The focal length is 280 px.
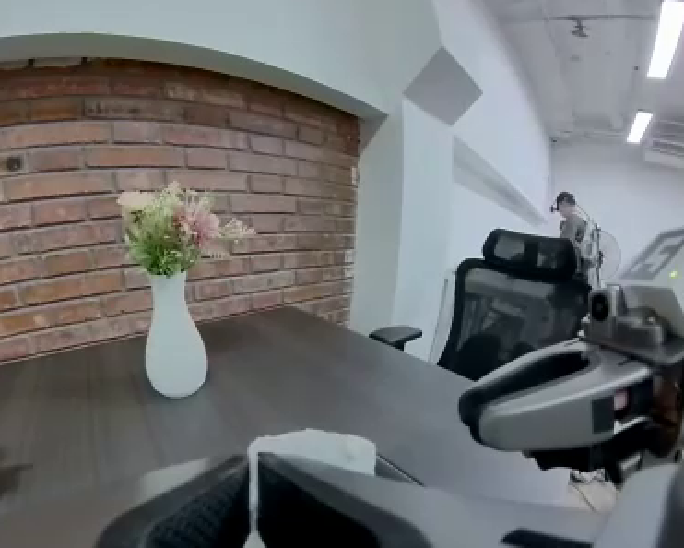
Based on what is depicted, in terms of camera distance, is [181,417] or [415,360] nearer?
[181,417]

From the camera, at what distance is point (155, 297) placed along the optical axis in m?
0.337

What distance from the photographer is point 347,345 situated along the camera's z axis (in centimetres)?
64.2

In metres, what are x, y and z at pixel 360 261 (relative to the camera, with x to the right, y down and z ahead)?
(0.073, -0.051, 1.139)

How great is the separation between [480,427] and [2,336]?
0.795m

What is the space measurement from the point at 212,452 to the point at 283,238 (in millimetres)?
688

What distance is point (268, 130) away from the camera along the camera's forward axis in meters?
0.779

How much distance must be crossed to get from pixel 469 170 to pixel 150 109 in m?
1.842

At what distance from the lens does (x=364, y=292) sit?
3.741 feet

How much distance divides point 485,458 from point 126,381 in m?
0.586

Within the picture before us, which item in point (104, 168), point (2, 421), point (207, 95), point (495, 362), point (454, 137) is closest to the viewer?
point (2, 421)

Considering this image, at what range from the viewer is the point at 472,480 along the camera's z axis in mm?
295

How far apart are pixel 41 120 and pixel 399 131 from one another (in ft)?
3.344

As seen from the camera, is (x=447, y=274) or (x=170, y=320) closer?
(x=170, y=320)

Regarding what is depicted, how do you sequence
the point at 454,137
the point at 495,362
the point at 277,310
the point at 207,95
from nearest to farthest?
the point at 207,95, the point at 277,310, the point at 495,362, the point at 454,137

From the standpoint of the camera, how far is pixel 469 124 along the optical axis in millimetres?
1500

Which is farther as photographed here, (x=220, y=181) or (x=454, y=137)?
(x=454, y=137)

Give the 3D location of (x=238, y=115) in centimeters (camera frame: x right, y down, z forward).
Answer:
(-25.5, -45.1, 70.1)

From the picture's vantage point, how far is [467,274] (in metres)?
1.177

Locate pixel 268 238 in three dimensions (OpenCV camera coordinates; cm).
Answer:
(-21.7, -11.0, 82.6)

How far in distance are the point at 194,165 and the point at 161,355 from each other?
50.7 centimetres

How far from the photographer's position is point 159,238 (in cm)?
29.0

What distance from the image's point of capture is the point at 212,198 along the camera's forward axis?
67.3 centimetres
